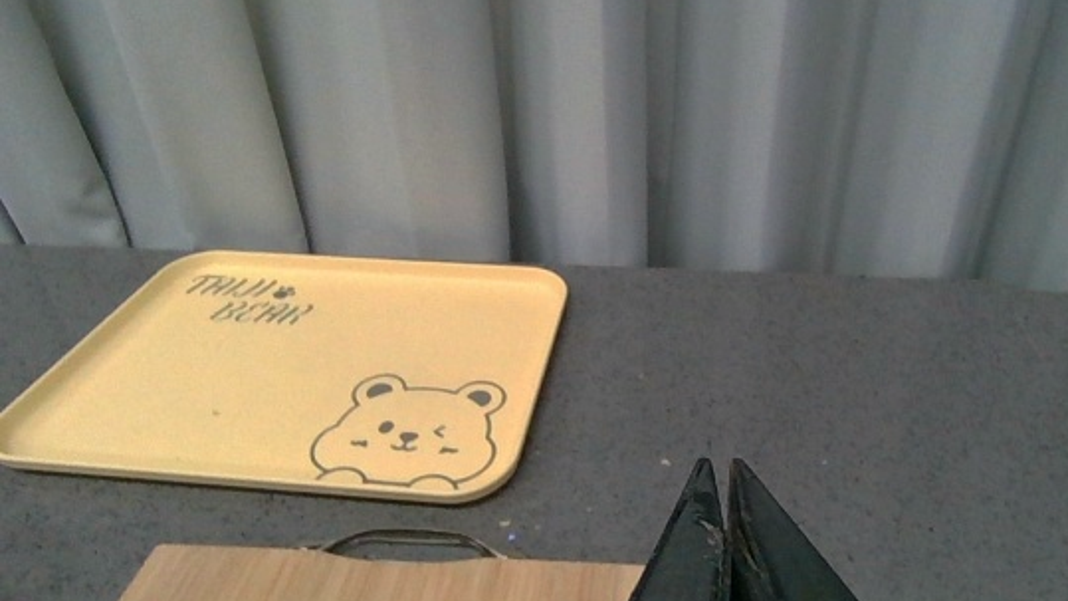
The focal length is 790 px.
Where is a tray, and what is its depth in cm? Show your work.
Pixel: (270, 371)
Endpoints: (64, 358), (538, 387)
Span in the image = √((538 - 64)² + (387 - 358)²) = 475 px
Physical span ≈ 30.6 cm
Depth = focal length × physical span / span in the image = 790 × 30.6 / 475 = 50.9 cm
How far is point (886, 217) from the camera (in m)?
0.616
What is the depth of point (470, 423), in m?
0.467
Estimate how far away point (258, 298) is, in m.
0.581
